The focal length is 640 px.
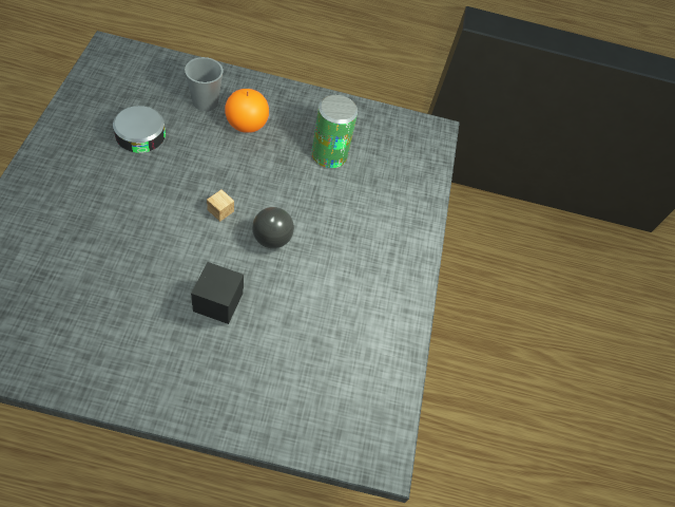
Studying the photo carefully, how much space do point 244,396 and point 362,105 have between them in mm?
625

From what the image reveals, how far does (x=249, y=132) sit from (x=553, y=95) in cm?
112.2

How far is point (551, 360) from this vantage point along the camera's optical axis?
1957mm

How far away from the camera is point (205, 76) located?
3.823 ft

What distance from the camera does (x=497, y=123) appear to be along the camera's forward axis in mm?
2017

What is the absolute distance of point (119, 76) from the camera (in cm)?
119.0

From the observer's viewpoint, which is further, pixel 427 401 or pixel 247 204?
pixel 427 401

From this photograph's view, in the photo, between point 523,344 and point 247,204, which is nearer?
point 247,204

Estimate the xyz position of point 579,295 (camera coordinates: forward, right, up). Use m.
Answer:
(2.104, 0.802, -0.138)

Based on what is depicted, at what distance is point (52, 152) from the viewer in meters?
1.075

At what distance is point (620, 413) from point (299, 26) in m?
1.883

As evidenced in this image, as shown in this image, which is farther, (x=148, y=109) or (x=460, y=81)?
(x=460, y=81)

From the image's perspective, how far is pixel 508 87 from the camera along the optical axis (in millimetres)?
1895

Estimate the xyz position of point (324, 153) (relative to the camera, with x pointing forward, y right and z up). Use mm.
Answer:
(1108, -23, 174)

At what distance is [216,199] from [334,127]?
0.744 feet

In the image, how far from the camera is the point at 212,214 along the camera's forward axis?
1.053m

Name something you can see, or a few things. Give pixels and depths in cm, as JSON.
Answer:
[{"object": "cup", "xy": [204, 91], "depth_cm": 112.2}, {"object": "can", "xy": [139, 129], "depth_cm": 108.3}, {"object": "block", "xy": [220, 205], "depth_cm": 102.7}]

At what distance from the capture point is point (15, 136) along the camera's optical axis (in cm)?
212.7
